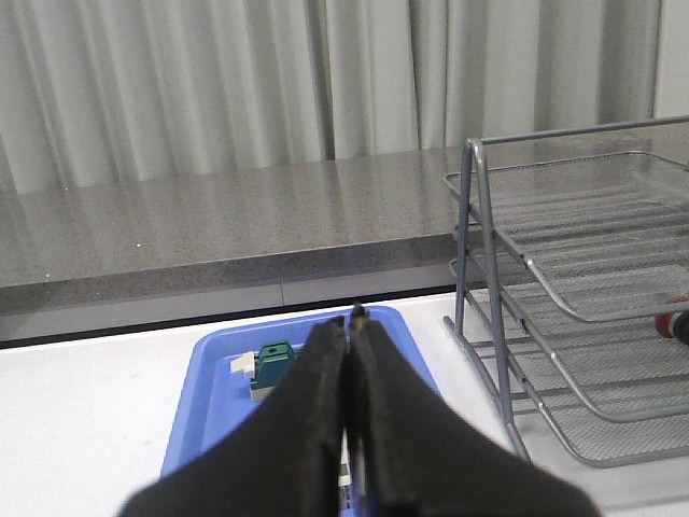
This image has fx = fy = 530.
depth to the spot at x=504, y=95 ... 130 centimeters
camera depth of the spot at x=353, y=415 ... 10 centimeters
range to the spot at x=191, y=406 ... 54 centimeters
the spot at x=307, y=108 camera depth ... 125 centimeters
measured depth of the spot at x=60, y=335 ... 77 centimeters
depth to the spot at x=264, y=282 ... 76 centimeters
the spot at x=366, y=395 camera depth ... 9 centimeters
